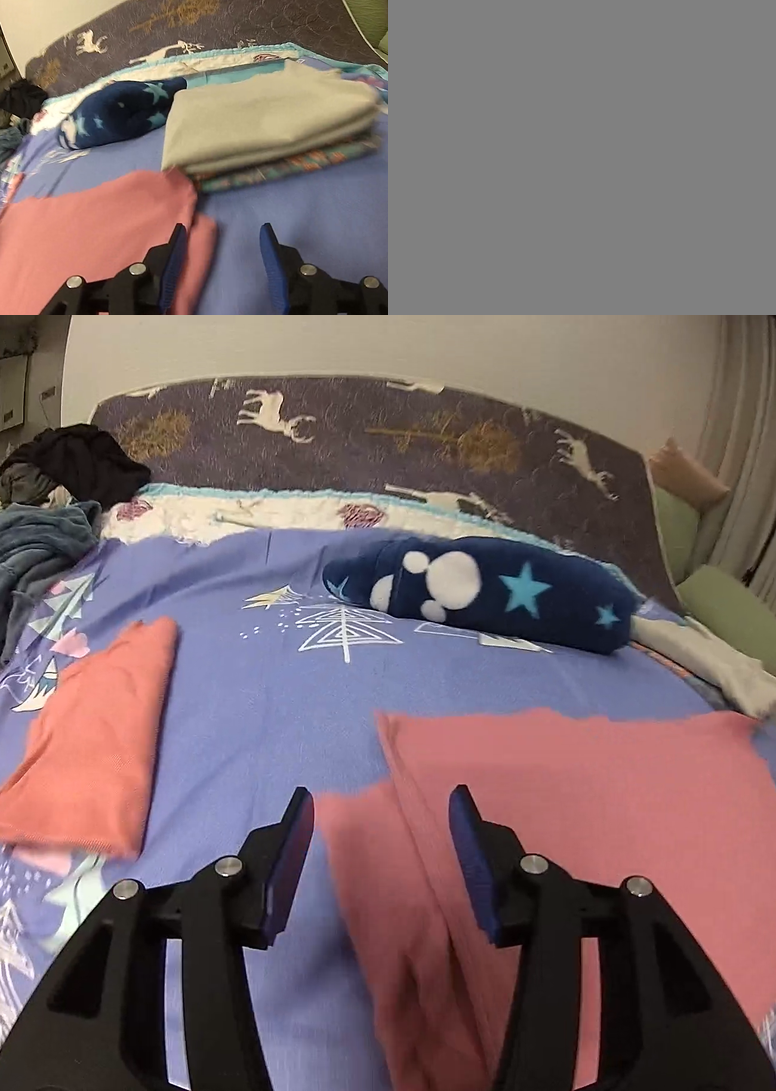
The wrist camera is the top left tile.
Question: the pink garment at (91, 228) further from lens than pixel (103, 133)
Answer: No

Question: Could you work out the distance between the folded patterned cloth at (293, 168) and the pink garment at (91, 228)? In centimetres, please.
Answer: Straight line: 21.2 cm.

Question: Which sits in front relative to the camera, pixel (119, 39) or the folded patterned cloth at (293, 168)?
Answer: The folded patterned cloth at (293, 168).

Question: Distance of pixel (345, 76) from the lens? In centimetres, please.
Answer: 29.4 cm or so.

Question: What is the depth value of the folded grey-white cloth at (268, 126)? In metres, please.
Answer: Depth: 0.190 m.

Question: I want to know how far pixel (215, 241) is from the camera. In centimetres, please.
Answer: 16.4 cm.

